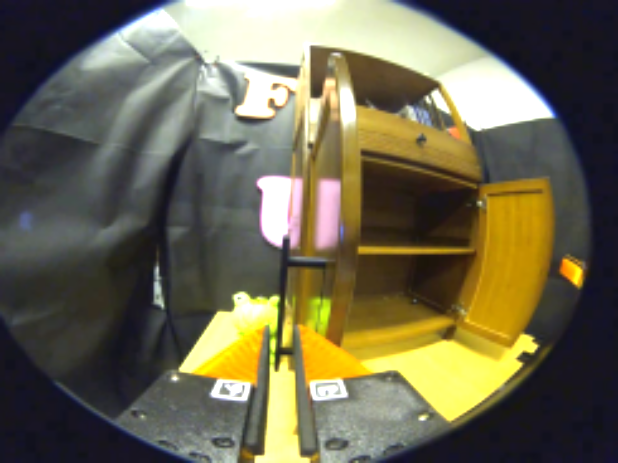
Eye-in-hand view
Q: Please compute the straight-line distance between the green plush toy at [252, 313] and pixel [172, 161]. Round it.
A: It comes to 50 cm.
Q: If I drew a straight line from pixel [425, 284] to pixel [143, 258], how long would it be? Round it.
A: About 95 cm.
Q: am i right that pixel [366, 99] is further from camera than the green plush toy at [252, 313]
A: Yes.
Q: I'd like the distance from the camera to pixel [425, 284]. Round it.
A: Depth: 70 cm.
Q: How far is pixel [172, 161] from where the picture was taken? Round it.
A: The depth is 44 cm.
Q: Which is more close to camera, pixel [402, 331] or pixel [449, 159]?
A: Pixel [449, 159] is closest.
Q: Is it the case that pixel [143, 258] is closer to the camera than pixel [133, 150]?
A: No.
